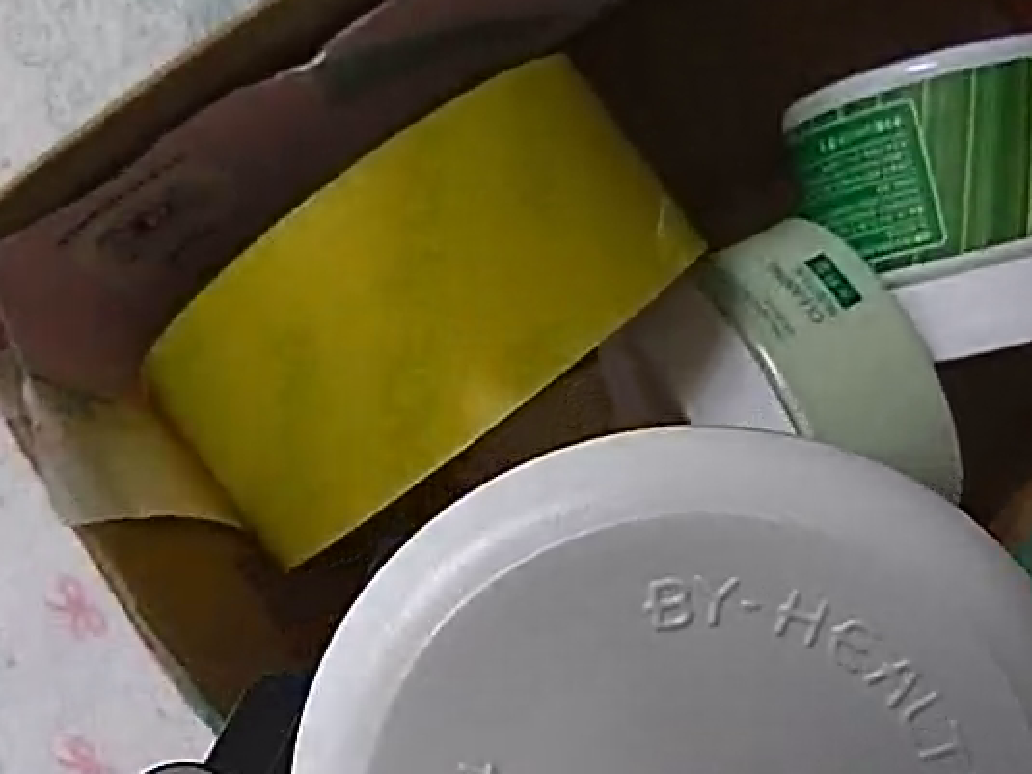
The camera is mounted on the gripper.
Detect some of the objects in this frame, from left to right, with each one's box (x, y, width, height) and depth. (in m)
- yellow tape roll: [145, 58, 559, 508], 0.169 m
- green white round container: [600, 218, 363, 282], 0.204 m

